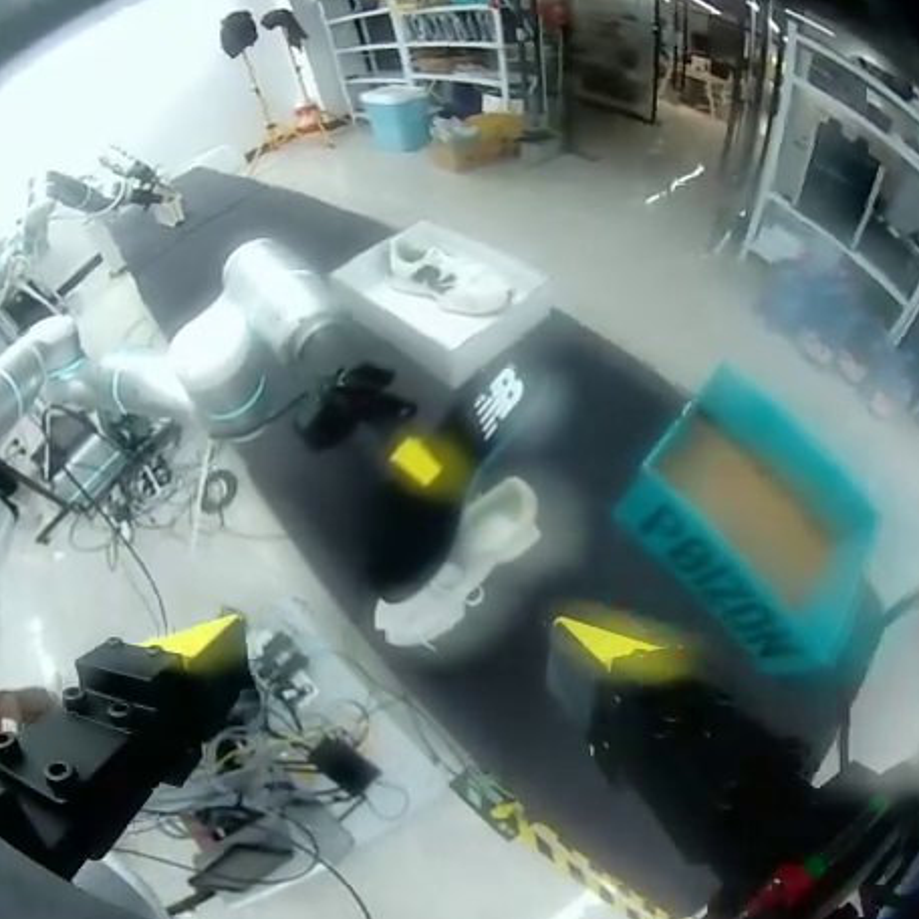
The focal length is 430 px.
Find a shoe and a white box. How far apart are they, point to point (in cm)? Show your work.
Shoe: pixel (500, 524), depth ≈ 58.0 cm
White box: pixel (373, 303), depth ≈ 77.9 cm
Difference across the image ≈ 44.3 cm
Depth difference = 77.9 − 58.0 = 19.9 cm
Straight-line distance = √(difference across the image² + depth difference²) = √(44.3² + 19.9²) = 48.6 cm
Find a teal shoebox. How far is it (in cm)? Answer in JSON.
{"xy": [736, 466], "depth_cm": 58.3}
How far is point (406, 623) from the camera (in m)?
0.54
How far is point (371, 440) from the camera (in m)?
0.75
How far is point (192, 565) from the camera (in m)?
1.55
